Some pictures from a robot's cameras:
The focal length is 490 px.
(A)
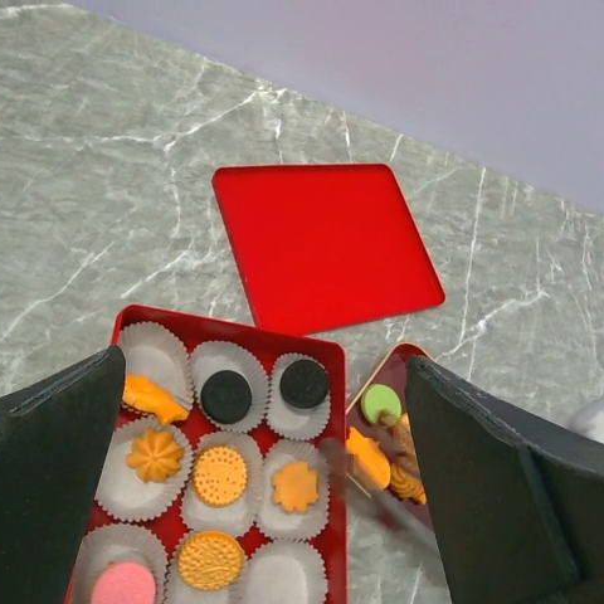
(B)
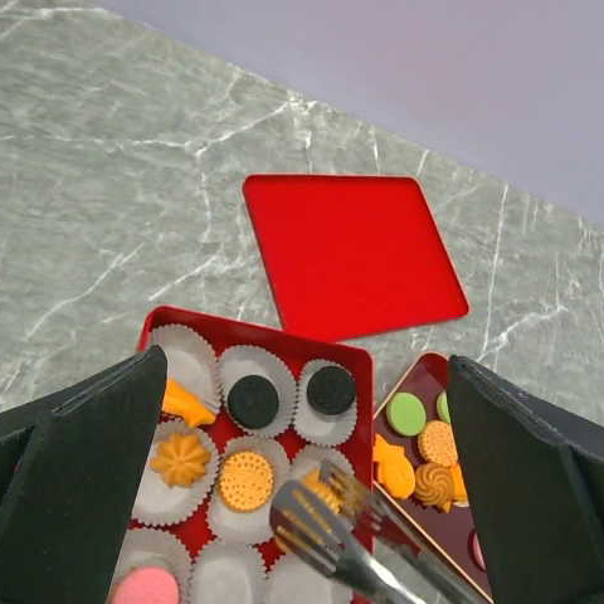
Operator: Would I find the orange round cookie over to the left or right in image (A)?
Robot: left
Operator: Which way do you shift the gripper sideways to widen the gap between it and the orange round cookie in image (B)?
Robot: left
